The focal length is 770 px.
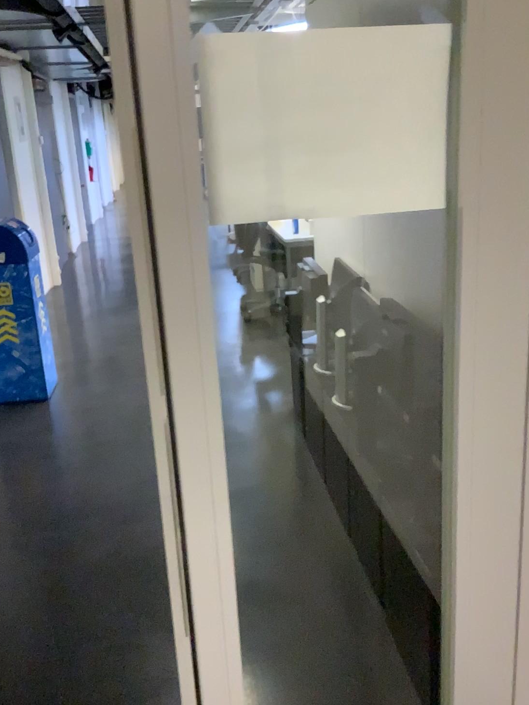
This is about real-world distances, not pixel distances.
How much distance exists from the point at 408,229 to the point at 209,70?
1.86 meters

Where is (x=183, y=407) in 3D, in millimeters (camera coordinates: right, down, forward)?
(-100, 67, 959)

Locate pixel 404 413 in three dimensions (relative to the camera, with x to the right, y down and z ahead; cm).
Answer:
(44, 19, 244)

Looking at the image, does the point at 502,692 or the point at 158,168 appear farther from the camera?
the point at 502,692

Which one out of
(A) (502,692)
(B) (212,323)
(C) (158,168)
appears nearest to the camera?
(C) (158,168)

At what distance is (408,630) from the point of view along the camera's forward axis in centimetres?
237

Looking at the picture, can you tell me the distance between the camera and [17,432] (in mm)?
4240

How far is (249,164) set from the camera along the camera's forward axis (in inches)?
36.8

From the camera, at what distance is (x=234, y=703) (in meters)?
1.09

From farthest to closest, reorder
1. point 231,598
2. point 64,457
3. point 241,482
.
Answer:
point 64,457
point 241,482
point 231,598

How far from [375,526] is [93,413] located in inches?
85.2

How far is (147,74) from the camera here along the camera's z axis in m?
0.85

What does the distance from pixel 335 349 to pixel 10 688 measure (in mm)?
1912

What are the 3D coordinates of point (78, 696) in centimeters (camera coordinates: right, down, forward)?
(-53, 99, 222)

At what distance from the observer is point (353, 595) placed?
8.65 ft

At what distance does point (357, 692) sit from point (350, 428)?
1076 millimetres

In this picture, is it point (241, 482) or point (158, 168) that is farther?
point (241, 482)

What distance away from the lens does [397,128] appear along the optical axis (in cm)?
95

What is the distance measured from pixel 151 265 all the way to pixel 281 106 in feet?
0.80

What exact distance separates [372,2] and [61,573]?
237 centimetres

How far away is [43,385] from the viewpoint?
4.72 m

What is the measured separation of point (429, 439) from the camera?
2304 millimetres

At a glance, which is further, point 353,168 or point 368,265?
point 368,265
